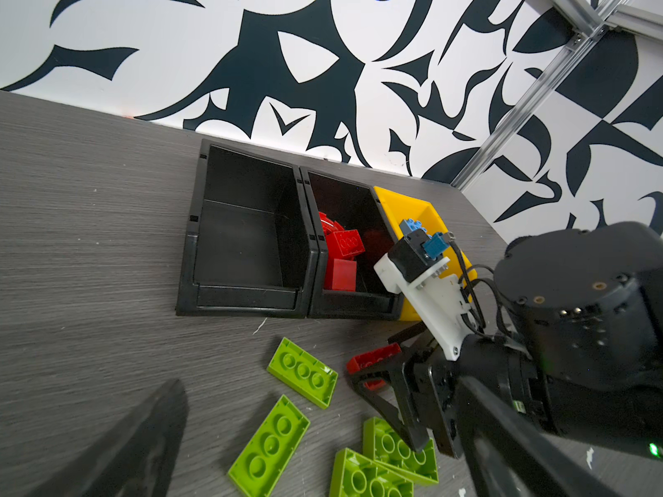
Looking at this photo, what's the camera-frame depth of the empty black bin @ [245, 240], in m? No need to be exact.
0.35

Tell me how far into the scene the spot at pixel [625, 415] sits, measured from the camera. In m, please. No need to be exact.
0.15

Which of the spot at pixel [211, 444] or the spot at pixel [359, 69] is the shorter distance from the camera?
spot at pixel [211, 444]

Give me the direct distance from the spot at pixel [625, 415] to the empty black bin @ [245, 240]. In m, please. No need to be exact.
0.34

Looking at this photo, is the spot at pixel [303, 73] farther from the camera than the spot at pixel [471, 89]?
No

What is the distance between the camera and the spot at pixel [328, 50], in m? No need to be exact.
0.48

